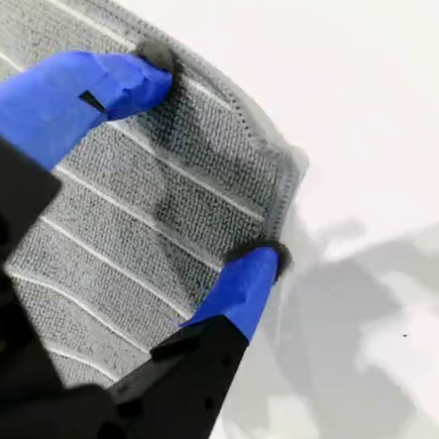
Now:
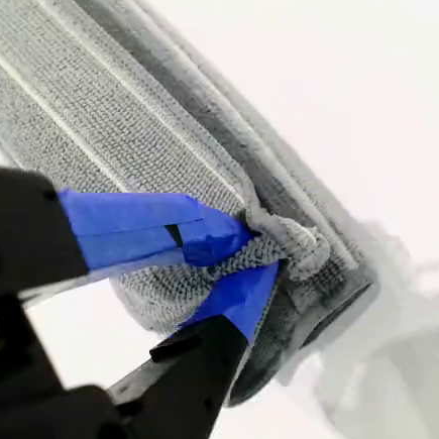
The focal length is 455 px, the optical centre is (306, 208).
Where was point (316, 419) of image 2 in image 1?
out of view
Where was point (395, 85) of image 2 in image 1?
hidden
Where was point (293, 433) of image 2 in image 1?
out of view
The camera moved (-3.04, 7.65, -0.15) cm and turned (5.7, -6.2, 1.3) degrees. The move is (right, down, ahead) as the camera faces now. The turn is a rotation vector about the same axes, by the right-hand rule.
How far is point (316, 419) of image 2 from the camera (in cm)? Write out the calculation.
Match in image 1: out of view, so can't triangulate
Depth by eye ≈ 20.8 cm
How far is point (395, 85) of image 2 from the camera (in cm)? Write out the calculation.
Match in image 1: hidden, so can't triangulate
Depth by eye ≈ 15.4 cm
